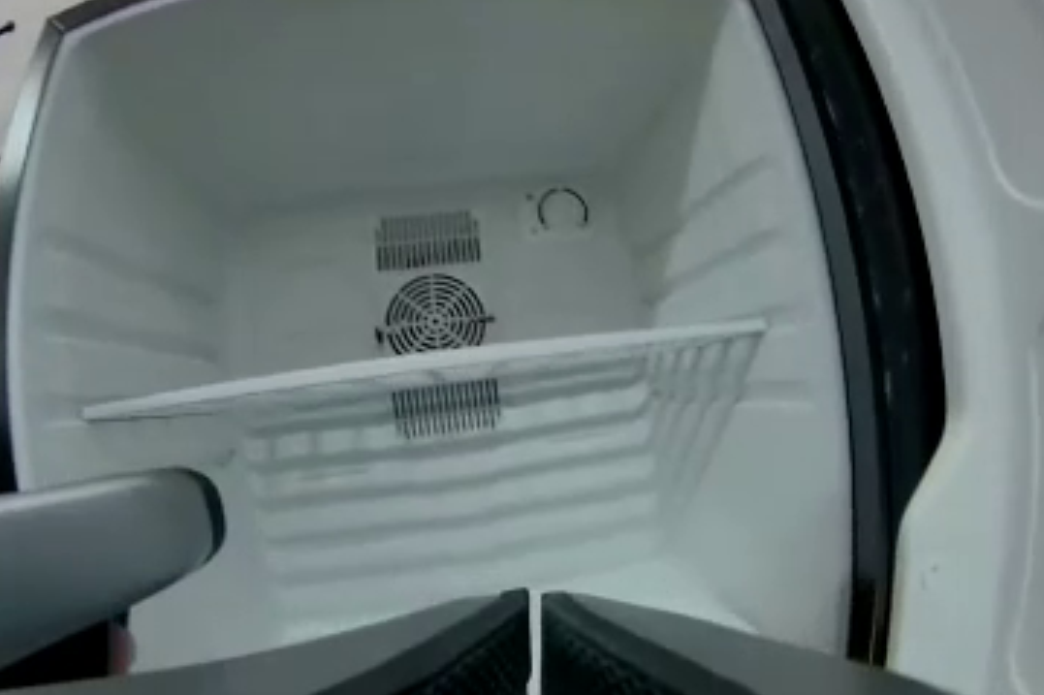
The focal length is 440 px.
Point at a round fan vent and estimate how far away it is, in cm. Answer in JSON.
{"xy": [428, 315], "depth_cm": 37.1}
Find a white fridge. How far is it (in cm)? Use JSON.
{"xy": [443, 178], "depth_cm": 37.7}
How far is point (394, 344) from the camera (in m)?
0.364
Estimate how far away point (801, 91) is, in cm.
18.7
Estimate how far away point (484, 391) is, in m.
0.377
